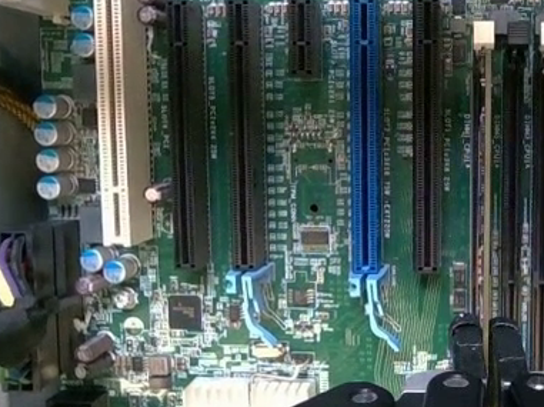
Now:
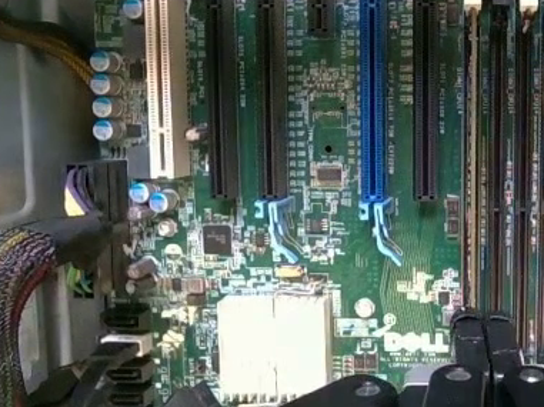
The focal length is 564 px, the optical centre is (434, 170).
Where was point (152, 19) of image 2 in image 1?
[104, 59]
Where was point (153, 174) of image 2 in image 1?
[106, 241]
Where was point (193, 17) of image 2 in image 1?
[155, 55]
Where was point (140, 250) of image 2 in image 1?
[95, 324]
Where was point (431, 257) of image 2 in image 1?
[434, 334]
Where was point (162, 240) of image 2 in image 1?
[120, 313]
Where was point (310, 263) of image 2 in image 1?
[293, 340]
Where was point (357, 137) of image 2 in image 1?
[347, 195]
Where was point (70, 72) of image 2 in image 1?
[11, 118]
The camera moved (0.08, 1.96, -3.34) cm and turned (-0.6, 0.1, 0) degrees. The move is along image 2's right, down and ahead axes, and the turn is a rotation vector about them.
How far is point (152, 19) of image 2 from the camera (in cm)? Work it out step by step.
Match in image 1: (104, 59)
Lens distortion: small
With the camera's turn undone = (104, 59) rotated by (0.6, -0.1, 0) degrees = (102, 53)
Shift in x = 102 - 152 = -50 px
Pixels from centre = 102 - 434 = -332 px
Depth = (focal length * move right - pixels from centre * move ahead) / shift = (564 * 0.08 - (-332) * (-3.34)) / (-50) = (45.12 - 1108.88) / (-50) = -1063.76 / (-50) = 21.3 cm
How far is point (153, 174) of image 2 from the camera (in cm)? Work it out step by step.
Match in image 1: (106, 241)
Lens distortion: small
With the camera's turn undone = (106, 241) rotated by (0.6, -0.1, 0) degrees = (105, 235)
Shift in y = 235 - 174 = 61 px
Pixels from centre = 235 - 170 = 65 px
Depth = (focal length * move down - pixels from centre * move ahead) / shift = (564 * 1.96 - 65 * (-3.34)) / 61 = (1105.44 - (-217.1)) / 61 = 1322.54 / 61 = 21.7 cm
